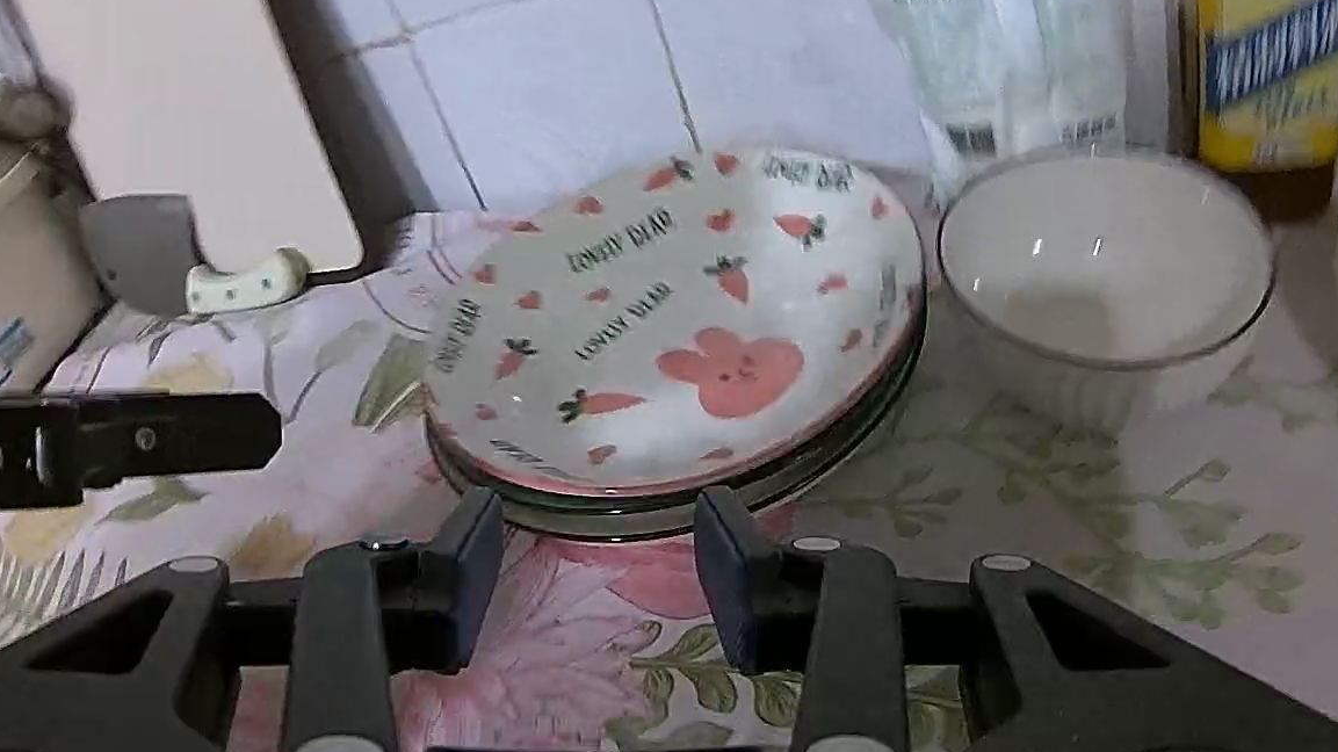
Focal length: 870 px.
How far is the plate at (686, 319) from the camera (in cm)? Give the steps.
Actual size ≈ 19.6 cm
Endpoints: (441, 439), (906, 212)
Size in pixels = √((906 - 441)² + (439 - 212)²) = 517 px
Depth = focal length × actual size / size in pixels = 870 × 19.6 / 517 = 33.0 cm
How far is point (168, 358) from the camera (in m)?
0.544
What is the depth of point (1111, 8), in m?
0.307
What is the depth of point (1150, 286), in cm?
27.2
